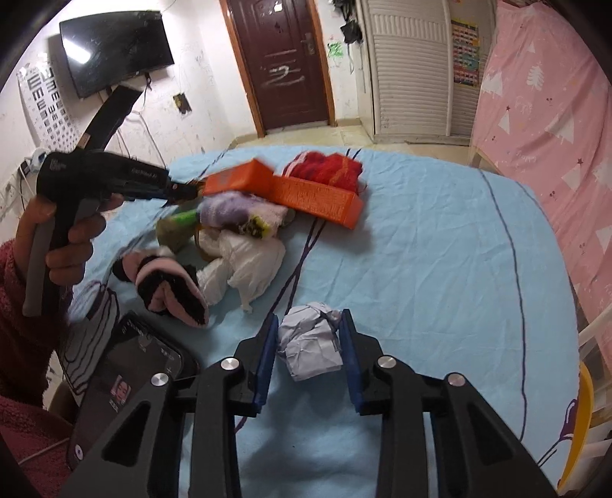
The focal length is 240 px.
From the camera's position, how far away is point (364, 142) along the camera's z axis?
1.935m

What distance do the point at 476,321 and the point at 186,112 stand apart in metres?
2.107

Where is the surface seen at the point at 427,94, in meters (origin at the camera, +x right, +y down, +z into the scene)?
(1.039, -1.448, 1.457)

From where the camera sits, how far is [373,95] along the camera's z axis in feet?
5.035

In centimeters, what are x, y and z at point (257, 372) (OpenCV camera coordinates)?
(-1.8, 4.0, 7.7)

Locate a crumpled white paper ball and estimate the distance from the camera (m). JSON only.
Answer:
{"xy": [310, 341], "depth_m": 0.101}

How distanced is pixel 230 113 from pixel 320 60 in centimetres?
116.0

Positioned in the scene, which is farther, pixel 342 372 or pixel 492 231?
pixel 492 231

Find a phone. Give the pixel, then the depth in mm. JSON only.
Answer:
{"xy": [126, 379], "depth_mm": 97}

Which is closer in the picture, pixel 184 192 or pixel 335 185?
pixel 335 185

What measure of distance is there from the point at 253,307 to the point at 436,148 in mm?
2269

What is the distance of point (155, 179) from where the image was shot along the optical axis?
0.158 metres

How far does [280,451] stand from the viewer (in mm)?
86

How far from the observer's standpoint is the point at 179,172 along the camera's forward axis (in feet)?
1.061

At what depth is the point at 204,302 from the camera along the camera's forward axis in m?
0.131

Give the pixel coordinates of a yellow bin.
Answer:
(578, 421)

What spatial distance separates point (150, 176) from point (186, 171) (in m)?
0.190

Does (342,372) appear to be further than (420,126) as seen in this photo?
No

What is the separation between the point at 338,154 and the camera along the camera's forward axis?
0.704 feet

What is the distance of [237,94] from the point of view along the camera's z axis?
2.000m
